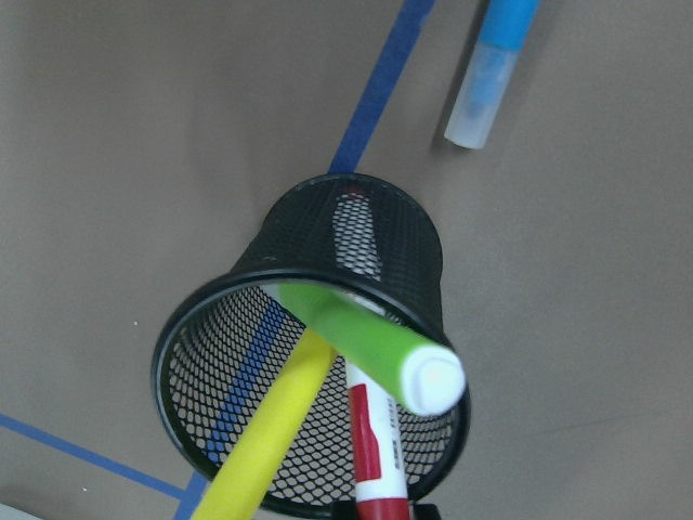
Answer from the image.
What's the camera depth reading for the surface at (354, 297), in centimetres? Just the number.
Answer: 13.8
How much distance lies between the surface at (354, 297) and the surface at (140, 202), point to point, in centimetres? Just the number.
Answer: 13.3
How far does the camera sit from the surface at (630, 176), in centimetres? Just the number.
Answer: 19.3
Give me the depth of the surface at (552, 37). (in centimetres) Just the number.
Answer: 17.6
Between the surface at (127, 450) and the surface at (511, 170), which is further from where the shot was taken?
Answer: surface at (127, 450)
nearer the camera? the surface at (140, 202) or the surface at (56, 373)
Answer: surface at (140, 202)
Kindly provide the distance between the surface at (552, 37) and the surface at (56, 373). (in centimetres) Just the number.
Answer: 28.7
